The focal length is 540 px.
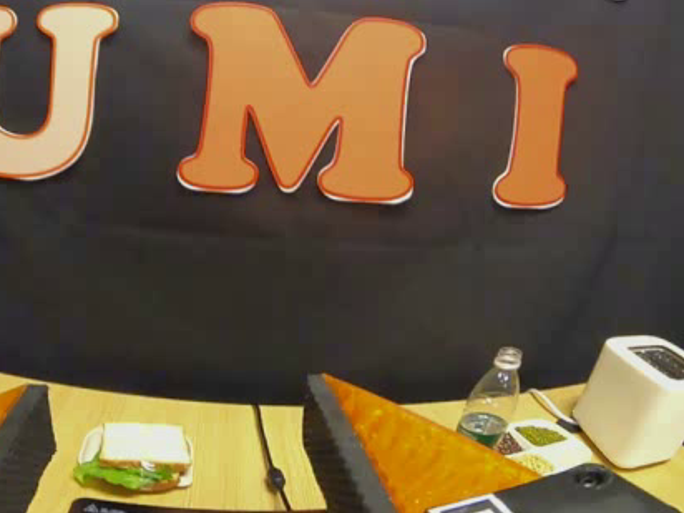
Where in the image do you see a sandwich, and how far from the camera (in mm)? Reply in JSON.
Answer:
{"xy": [138, 457], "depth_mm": 558}

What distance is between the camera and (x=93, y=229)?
31.39 inches

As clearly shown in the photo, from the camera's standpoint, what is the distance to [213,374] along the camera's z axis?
0.916m

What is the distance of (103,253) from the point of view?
2.663 feet

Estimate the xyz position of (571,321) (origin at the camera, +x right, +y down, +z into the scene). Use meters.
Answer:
(0.499, 0.174, 1.059)

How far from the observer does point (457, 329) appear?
3.269ft

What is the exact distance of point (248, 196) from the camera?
0.843 m

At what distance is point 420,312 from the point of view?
97.0cm

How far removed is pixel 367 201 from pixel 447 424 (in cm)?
43.7

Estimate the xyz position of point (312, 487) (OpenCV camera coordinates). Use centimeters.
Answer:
(-1.1, 33.6, 62.9)

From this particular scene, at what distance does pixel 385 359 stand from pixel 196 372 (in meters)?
0.341

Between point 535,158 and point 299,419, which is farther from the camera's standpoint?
point 535,158

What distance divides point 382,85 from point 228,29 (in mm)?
278

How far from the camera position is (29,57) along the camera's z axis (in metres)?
0.691

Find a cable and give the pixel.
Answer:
[274,473]

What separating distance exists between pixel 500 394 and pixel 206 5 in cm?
77.1

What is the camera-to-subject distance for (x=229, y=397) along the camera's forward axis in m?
0.936

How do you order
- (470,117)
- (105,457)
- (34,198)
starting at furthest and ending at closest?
(470,117), (34,198), (105,457)
